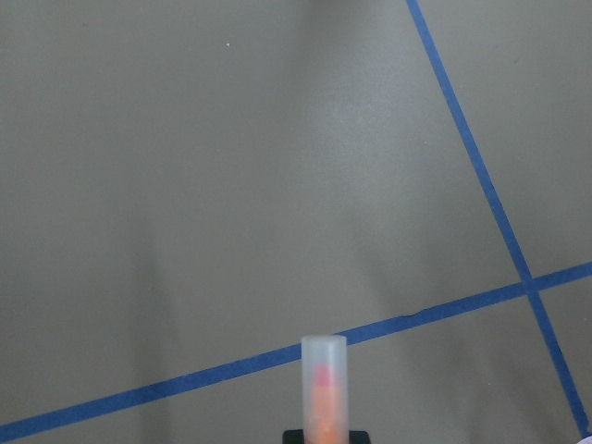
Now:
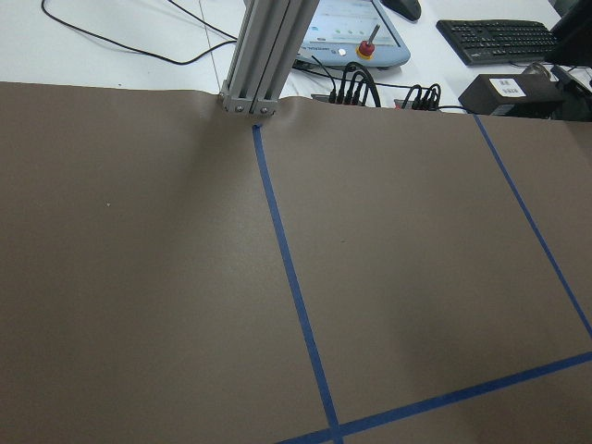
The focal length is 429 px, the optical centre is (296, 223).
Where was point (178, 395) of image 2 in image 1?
[342, 251]
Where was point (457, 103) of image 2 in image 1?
out of view
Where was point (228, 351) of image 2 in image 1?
[391, 201]
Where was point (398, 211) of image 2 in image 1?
[586, 14]
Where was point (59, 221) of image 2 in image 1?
[179, 70]
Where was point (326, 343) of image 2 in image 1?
[507, 187]
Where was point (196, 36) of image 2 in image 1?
out of view
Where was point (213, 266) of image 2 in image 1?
[359, 106]
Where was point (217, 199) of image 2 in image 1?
[352, 24]
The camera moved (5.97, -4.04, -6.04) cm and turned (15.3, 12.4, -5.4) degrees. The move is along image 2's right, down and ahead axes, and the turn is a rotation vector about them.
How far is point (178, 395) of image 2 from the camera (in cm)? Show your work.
Match in image 1: (342, 251)
Lens distortion: small
With the camera's turn undone = (342, 251) rotated by (-15.3, -12.4, 5.4) degrees = (240, 371)
Shift in x = 240 - 178 = 62 px
Pixels from centre = 240 - 296 = -56 px
Depth = (focal length × move right - pixels from centre × move ahead) / shift = (429 × 5.97 - (-56) × (-6.04)) / 62 = (2561.13 - 338.24) / 62 = 2222.89 / 62 = 35.9 cm
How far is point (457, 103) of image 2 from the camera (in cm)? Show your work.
Match in image 1: out of view, so can't triangulate
Estimated depth ≈ 91.0 cm
